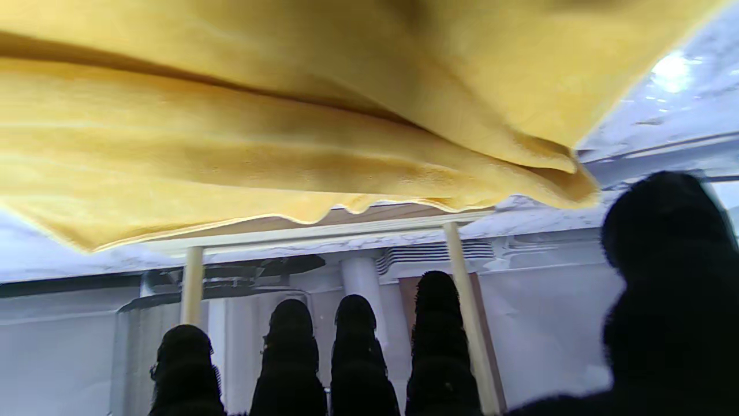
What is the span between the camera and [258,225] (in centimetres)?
27.4

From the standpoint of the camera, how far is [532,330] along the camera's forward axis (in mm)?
588

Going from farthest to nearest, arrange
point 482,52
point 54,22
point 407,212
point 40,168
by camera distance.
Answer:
point 407,212, point 40,168, point 482,52, point 54,22

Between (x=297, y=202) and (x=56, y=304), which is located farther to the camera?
(x=56, y=304)

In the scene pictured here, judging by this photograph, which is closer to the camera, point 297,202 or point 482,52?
point 482,52

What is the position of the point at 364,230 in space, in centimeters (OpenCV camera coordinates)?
(0.4, 1.9, 33.2)

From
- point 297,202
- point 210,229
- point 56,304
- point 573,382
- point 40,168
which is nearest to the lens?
point 40,168

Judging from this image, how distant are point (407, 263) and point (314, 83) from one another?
46.7cm

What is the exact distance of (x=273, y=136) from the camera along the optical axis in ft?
0.478

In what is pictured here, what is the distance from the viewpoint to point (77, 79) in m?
0.106

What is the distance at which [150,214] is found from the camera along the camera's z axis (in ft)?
0.773

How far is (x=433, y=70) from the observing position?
12.9cm

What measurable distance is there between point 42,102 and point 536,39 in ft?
0.611

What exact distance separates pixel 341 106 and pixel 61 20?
0.095m

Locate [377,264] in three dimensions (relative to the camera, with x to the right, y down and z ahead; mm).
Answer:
(30, 91, 551)

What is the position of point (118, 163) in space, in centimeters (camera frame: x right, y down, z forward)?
(-11.9, -2.4, 15.4)

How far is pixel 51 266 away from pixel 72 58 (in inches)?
14.68

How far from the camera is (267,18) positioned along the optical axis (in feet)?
0.317

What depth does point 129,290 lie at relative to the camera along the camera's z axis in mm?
444

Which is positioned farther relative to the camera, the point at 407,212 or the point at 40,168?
the point at 407,212

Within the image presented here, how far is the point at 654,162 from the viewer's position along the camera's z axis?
25.5cm

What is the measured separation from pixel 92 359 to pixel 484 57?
1.812 ft
